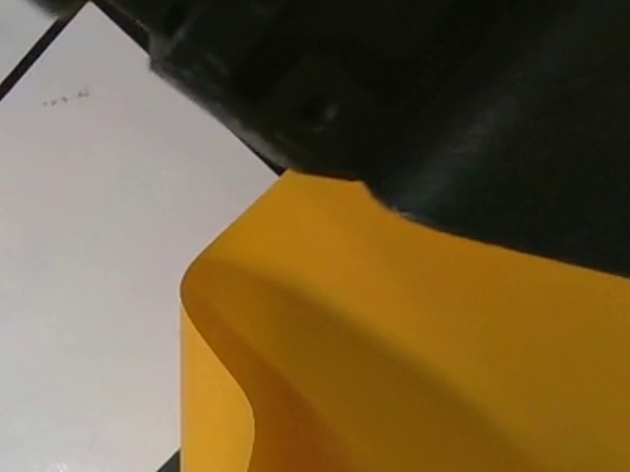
distance camera the point at x=354, y=205
Give it in mm.
About 137 millimeters.
Estimate depth: the sheet near x=467, y=432. Give it in mm.
About 121 millimeters.
How far is the point at x=345, y=21 from me, looking through this camera, in mm?
About 54 millimeters.
